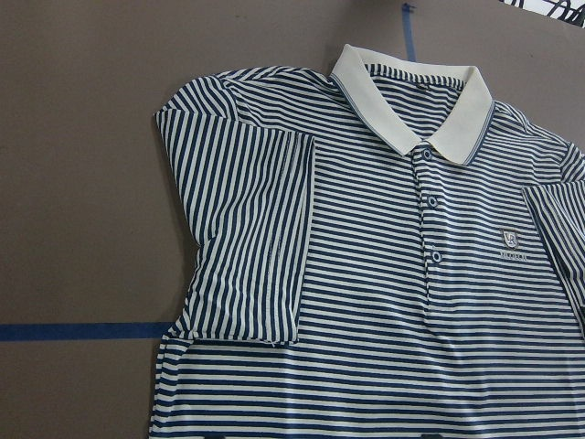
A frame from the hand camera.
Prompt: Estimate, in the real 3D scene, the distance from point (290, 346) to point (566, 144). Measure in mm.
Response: About 399mm, straight-line.

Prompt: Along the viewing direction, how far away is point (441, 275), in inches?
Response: Maybe 14.4in.

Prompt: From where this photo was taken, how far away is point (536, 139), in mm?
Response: It's 470mm away.

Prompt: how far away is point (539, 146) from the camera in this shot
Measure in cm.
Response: 46.9cm.

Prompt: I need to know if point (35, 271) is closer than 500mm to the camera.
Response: yes

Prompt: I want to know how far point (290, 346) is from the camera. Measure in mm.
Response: Around 302mm.

